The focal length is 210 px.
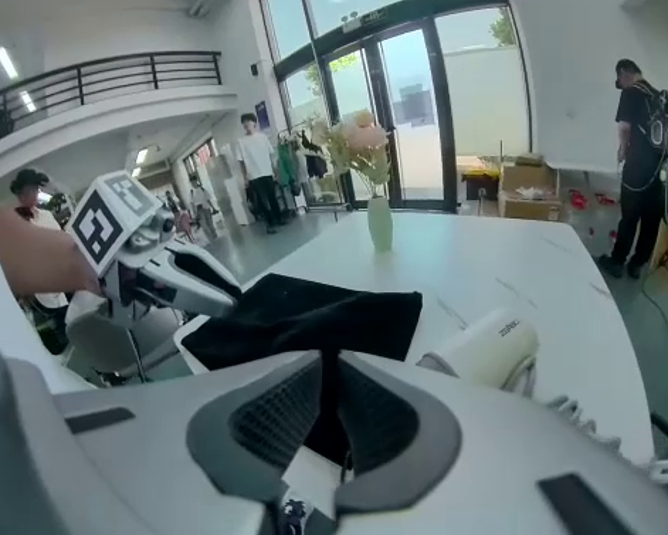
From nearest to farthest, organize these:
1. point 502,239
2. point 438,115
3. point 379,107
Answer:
point 502,239
point 438,115
point 379,107

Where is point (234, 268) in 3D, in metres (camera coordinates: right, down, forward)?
(-1.205, 0.032, 2.475)

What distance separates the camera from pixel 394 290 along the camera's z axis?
0.369 meters

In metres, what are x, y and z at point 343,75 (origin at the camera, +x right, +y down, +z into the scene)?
(0.152, -2.767, 2.413)

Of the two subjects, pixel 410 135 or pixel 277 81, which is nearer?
pixel 410 135

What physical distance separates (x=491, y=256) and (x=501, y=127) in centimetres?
259.6

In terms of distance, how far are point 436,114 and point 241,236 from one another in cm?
346.3

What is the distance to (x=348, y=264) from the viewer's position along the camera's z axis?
478mm

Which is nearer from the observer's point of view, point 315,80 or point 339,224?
point 339,224

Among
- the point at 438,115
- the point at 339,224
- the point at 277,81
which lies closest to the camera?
the point at 339,224

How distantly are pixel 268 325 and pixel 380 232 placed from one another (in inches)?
11.98

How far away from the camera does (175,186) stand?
4.346 metres

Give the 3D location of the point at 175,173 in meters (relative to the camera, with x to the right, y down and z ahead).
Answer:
(-3.915, -2.214, 4.229)

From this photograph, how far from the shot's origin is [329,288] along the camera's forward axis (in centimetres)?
40.6

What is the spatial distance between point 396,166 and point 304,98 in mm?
1946

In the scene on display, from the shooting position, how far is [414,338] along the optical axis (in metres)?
0.275

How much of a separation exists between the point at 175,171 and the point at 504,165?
629.4 cm

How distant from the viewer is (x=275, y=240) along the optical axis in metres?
2.981

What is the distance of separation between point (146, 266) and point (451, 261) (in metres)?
0.474

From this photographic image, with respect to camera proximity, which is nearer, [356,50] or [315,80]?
[356,50]

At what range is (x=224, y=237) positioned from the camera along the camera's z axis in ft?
12.091

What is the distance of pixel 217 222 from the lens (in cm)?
416.8

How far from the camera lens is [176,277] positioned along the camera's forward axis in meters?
0.186
